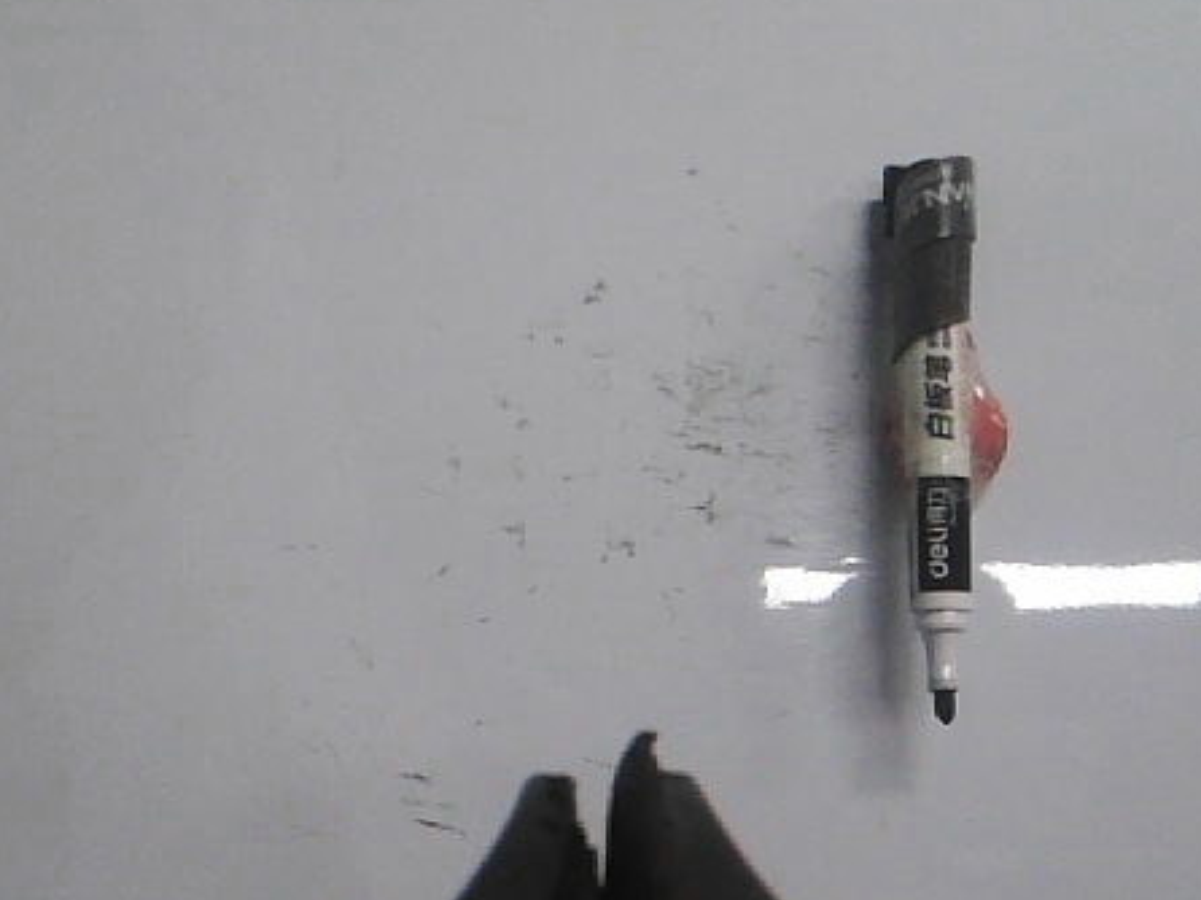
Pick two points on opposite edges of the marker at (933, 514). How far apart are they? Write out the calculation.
Real span ≈ 13.7 cm
Edges: (928, 160), (936, 715)
Apparent span = sqrt((936 - 928)^2 + (715 - 160)^2) = 555 px
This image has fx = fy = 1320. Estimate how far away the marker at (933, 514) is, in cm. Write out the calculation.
Depth = focal length * real span / apparent span = 1320 * 13.7 / 555 = 32.6 cm
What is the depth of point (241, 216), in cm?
35.9
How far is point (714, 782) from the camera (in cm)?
35.2
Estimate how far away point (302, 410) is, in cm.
35.5
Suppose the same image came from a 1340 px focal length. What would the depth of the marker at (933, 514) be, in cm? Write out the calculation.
Depth = focal length * real span / apparent span = 1340 * 13.7 / 555 = 33.1 cm
